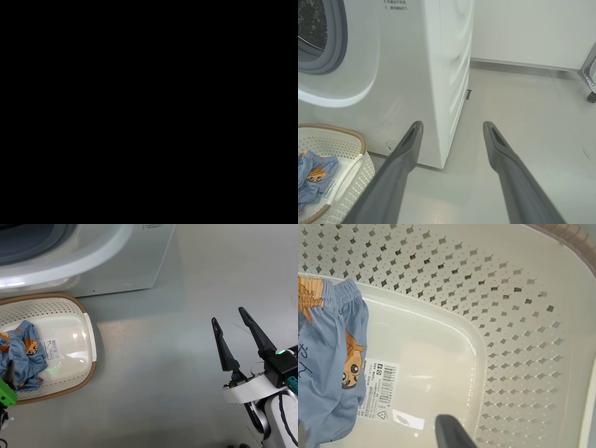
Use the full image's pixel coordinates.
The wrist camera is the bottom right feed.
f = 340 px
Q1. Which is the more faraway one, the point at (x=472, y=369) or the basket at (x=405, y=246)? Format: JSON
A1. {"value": "point at (x=472, y=369)"}

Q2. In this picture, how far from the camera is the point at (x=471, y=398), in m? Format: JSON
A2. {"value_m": 0.348}

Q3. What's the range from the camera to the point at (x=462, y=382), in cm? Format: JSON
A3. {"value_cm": 34.7}

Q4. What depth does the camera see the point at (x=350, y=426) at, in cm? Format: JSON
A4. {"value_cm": 28.2}

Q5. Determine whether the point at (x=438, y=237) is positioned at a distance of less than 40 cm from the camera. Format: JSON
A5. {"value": true}

